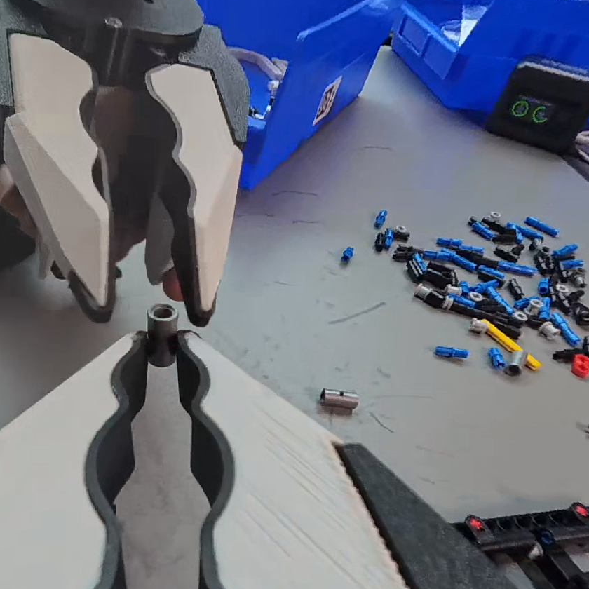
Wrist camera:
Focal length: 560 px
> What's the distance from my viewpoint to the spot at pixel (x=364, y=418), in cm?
That's 28 centimetres.
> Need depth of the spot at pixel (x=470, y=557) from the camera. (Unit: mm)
78 millimetres, roughly.
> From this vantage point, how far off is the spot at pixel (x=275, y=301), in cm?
Around 33 centimetres.
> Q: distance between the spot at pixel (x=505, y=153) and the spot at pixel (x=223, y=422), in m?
Estimated: 0.55 metres.
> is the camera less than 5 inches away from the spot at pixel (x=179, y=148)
no
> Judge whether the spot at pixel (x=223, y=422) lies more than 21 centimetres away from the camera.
no
